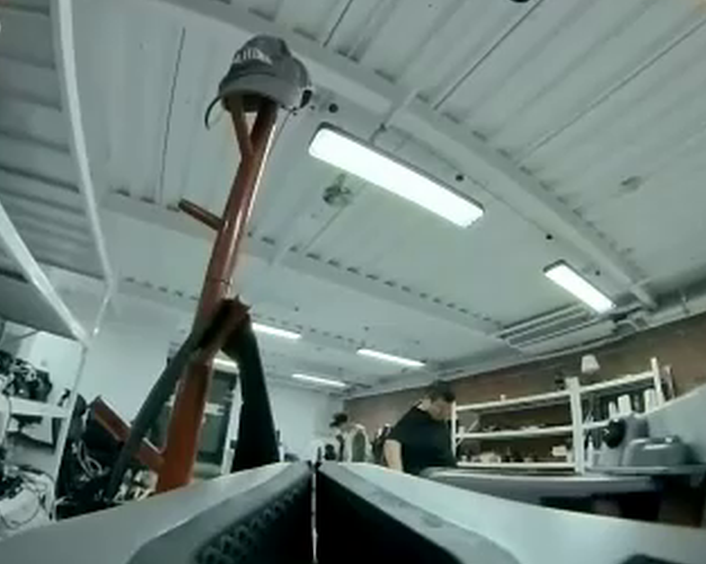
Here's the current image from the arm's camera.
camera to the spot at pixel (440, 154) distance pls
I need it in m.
2.23 meters

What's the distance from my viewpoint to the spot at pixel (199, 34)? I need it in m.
1.51 meters

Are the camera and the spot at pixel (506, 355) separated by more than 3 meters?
Yes

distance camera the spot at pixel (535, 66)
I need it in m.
1.63 meters

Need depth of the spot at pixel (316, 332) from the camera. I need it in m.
4.87 meters

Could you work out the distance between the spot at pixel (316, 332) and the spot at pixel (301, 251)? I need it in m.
1.82 meters

